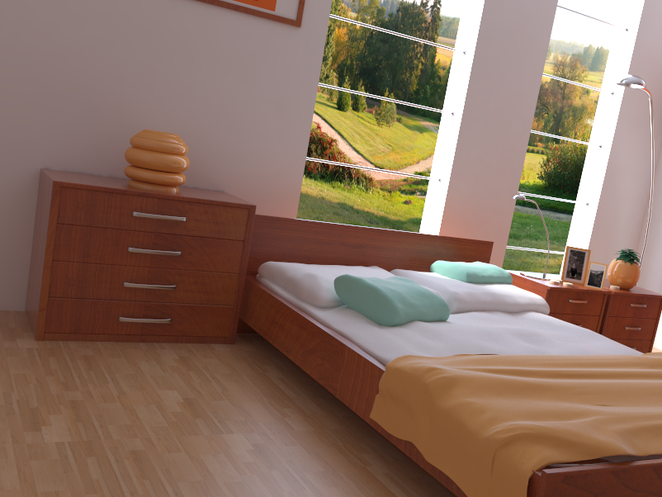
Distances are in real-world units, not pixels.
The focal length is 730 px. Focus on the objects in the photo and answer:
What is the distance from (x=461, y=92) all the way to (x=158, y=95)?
1683 millimetres

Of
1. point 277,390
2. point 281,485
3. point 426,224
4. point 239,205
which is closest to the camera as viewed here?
point 281,485

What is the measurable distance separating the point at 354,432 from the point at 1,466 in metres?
1.09

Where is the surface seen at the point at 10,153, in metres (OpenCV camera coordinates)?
(-1.31, -0.39, 3.04)

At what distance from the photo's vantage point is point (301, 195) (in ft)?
19.6

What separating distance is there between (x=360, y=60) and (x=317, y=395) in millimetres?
3824

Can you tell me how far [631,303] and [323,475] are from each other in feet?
8.21

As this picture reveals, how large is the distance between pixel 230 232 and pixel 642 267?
305 cm

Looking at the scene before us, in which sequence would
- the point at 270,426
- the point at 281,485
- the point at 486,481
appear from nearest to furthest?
1. the point at 486,481
2. the point at 281,485
3. the point at 270,426

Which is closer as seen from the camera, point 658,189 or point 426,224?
point 426,224

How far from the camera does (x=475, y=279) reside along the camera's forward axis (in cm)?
349

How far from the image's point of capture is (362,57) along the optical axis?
5949 millimetres

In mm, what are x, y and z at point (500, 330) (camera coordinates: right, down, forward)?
(676, 327, 2894)

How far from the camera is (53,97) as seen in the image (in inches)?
121

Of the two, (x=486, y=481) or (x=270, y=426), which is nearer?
(x=486, y=481)

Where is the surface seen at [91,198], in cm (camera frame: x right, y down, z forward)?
(-91, -19, 282)

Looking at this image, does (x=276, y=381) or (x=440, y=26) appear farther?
(x=440, y=26)

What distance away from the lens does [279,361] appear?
309 cm

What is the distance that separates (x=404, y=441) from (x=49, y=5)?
2.22 metres

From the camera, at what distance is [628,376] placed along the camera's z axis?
8.07 feet

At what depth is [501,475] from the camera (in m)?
1.73

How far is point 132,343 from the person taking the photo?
299 centimetres

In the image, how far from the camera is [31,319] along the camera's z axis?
296 cm
